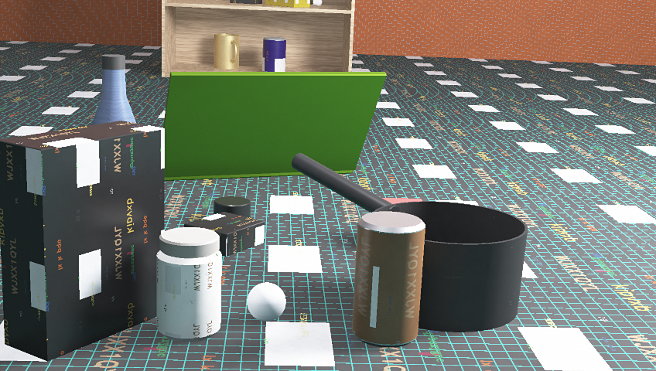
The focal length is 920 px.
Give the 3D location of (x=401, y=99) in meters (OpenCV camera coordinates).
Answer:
(0.203, -0.239, 2.563)

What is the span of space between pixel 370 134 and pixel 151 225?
1.144 metres

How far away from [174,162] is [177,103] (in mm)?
126

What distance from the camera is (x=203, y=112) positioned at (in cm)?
144.0

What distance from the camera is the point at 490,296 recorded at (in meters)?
0.946

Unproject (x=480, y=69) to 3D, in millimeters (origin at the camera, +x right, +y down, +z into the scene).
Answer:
(562, -430, 3413)

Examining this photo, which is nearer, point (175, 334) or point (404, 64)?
point (175, 334)

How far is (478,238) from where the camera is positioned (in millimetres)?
1078

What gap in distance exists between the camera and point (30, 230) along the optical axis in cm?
81.8

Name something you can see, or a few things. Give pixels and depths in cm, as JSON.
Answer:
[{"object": "ball", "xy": [266, 301], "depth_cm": 93.2}, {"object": "box", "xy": [80, 234], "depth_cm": 84.4}]

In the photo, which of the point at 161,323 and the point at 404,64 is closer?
the point at 161,323

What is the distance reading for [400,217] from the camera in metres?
0.908

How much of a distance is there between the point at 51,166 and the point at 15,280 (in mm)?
120

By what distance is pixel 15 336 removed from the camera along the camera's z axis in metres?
0.857

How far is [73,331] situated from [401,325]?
12.19 inches

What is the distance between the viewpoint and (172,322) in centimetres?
88.5

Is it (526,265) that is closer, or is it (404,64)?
(526,265)

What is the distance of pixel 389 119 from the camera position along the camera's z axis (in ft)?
7.295
